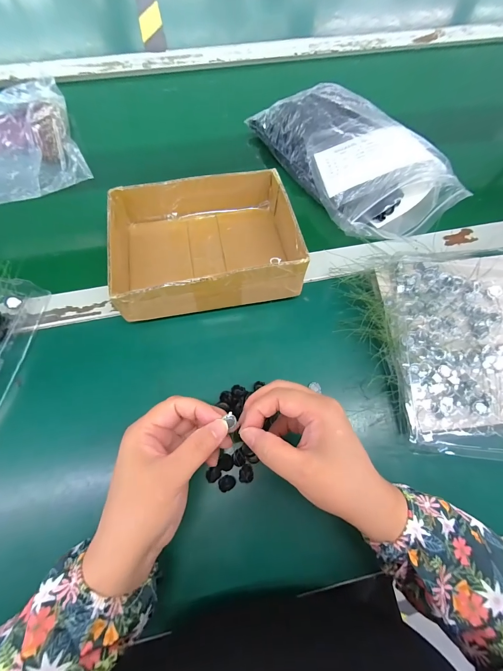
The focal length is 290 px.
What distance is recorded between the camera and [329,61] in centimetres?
53.8

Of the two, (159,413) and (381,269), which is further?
(381,269)

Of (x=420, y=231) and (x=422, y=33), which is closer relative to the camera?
(x=420, y=231)

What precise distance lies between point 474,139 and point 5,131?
108.0 cm

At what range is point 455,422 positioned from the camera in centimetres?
27.9

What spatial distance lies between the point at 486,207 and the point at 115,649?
50.67 inches

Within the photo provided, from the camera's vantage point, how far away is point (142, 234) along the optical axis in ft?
1.241

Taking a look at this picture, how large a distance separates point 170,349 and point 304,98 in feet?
1.313

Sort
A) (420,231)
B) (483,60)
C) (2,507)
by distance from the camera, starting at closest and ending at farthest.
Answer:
(2,507)
(420,231)
(483,60)

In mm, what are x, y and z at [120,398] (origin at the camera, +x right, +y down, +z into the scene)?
(-142, 69, 314)

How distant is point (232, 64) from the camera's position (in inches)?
20.33

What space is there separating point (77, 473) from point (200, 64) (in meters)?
0.661

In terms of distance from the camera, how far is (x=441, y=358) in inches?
11.70

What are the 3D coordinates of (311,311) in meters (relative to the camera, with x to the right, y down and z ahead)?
(0.073, -0.029, 0.351)

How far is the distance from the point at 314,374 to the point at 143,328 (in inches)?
8.04

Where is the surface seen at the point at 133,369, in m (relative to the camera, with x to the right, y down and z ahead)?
(-0.132, 0.038, 0.325)

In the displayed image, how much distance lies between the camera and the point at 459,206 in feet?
3.208

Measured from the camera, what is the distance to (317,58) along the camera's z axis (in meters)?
0.533

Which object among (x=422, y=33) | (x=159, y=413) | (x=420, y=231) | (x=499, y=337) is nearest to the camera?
(x=159, y=413)

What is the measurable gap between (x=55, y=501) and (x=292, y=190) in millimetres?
476

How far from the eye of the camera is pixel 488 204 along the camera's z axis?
0.922 meters

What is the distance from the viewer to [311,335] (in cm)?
34.2

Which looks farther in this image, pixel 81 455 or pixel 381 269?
pixel 381 269
